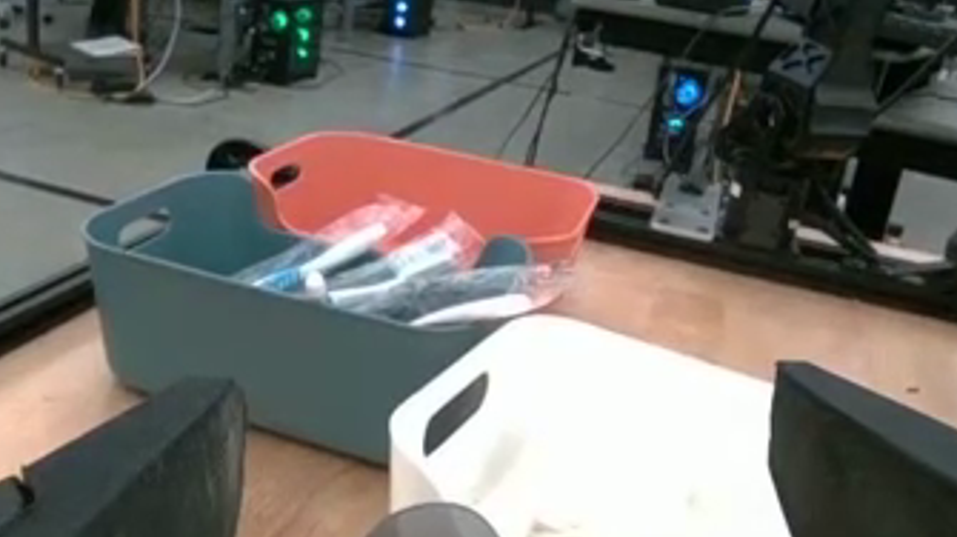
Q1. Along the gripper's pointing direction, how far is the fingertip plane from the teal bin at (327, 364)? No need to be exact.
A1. Around 25 cm to go.

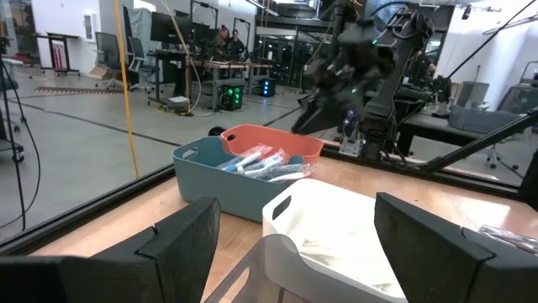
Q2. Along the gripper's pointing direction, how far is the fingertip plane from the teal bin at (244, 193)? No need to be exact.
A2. Around 25 cm to go.

